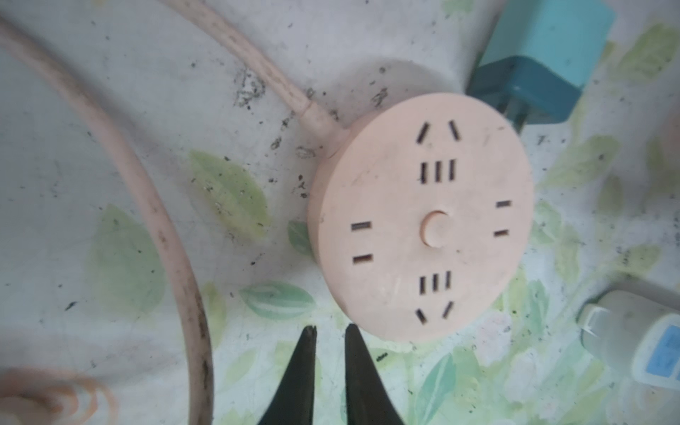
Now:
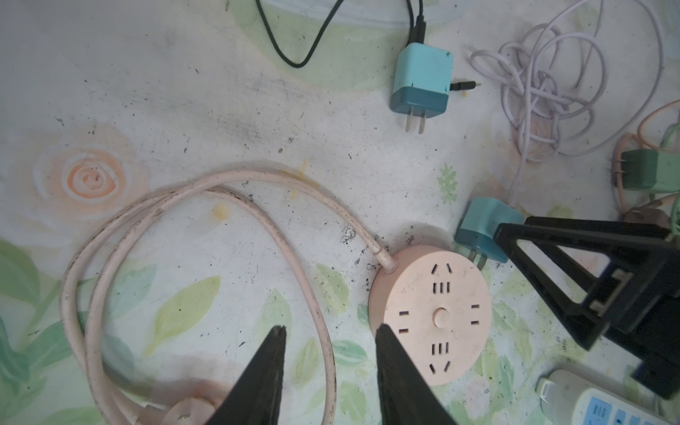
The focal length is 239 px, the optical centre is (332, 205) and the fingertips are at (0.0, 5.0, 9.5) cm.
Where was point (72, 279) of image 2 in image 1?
out of view
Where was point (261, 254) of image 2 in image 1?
[56, 136]
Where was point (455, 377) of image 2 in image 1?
[460, 324]
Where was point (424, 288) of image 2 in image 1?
[401, 175]
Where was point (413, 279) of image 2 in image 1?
[376, 156]
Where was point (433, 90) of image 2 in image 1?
out of view
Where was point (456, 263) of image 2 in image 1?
[470, 119]
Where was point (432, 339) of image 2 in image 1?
[421, 269]
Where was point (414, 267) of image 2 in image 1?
[378, 130]
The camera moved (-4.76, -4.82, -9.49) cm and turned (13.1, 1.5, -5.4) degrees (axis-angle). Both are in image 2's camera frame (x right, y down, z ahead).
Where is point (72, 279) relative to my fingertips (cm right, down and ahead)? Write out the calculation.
In image 1: out of view, so can't triangulate
Estimated depth ≈ 15.3 cm
Right of the camera ≈ -16.7 cm
Down from the camera ≈ 4.5 cm
Offset = (right, down, depth) - fingertips = (-16.7, 4.5, 15.3) - (0.0, 5.0, 9.5) = (-16.7, -0.5, 5.8) cm
Between the fingers? no
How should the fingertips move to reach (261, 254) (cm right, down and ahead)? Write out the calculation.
In image 1: (56, 136)
Lens distortion: small
With the camera's turn undone = (56, 136) rotated by (-13.1, -1.5, 5.4) degrees = (61, 166)
Disparity in x = 61 - 261 = -200 px
Pixels from centre = 61 - 332 = -271 px
Depth = (focal length · move right - pixels from centre · move ahead) / disparity = (239 · (-4.76) - (-271) · (-9.49)) / (-200) = (-1137.64 - 2571.79) / (-200) = -3709.43 / (-200) = 18.5 cm
Right of the camera ≈ -5.6 cm
Down from the camera ≈ 3.5 cm
Offset = (right, down, depth) - fingertips = (-5.6, 3.5, 18.5) - (0.0, 5.0, 9.5) = (-5.6, -1.5, 9.0) cm
Between the fingers? no
